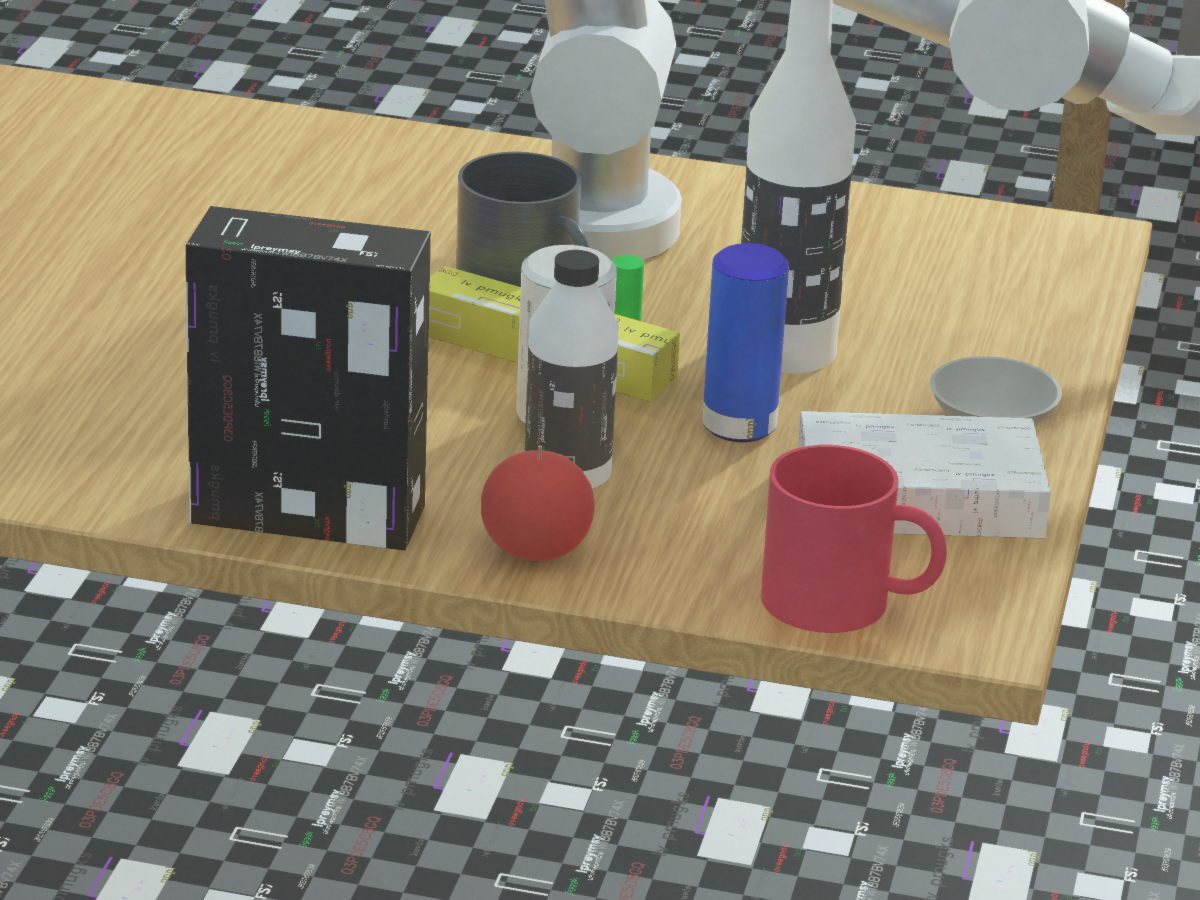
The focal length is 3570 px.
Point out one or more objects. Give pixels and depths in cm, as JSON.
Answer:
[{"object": "box", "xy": [951, 467], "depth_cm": 242.0}, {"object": "can", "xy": [745, 342], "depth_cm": 247.1}]

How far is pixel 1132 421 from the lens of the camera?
3976 mm

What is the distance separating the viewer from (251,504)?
2.368 metres

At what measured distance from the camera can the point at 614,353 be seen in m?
2.413

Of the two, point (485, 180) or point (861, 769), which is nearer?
point (485, 180)

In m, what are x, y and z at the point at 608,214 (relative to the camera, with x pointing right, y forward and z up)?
(0.007, 2.748, 0.181)

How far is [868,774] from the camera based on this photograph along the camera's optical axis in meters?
3.348

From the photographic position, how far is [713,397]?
2.503 meters

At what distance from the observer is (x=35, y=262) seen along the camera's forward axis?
2712 millimetres

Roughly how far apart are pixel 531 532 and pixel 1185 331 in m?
1.999

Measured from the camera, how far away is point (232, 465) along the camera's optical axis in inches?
92.77

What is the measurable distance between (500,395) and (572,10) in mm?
316

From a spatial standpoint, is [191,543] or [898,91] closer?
[191,543]

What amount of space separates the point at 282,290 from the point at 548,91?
18.37 inches

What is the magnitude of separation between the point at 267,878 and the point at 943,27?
105.3cm

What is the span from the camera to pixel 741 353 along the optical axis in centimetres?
247.5

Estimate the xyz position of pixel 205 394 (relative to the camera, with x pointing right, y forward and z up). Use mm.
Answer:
(-258, 2334, 36)

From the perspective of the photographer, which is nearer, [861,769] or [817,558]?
[817,558]
